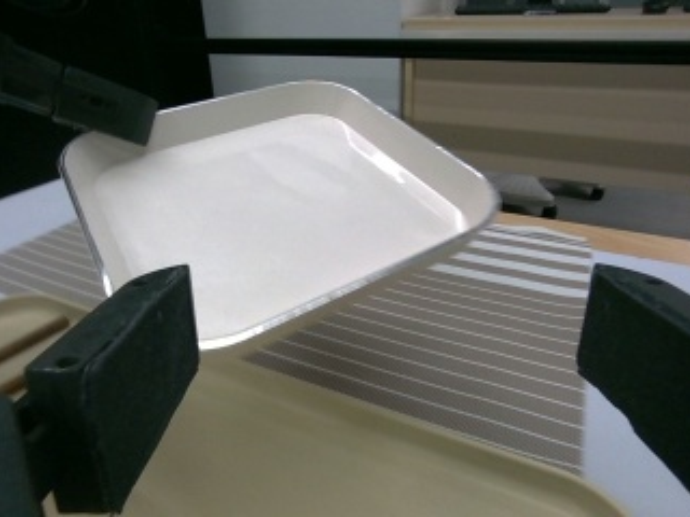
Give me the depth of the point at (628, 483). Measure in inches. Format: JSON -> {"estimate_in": 7.6}
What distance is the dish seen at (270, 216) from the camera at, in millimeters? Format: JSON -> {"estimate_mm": 211}
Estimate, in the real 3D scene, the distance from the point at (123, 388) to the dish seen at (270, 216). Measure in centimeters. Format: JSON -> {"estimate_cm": 14.9}
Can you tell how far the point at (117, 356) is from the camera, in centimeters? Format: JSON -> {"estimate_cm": 6.5}
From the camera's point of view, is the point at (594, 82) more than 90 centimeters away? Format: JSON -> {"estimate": true}
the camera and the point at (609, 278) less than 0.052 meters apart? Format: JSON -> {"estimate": false}
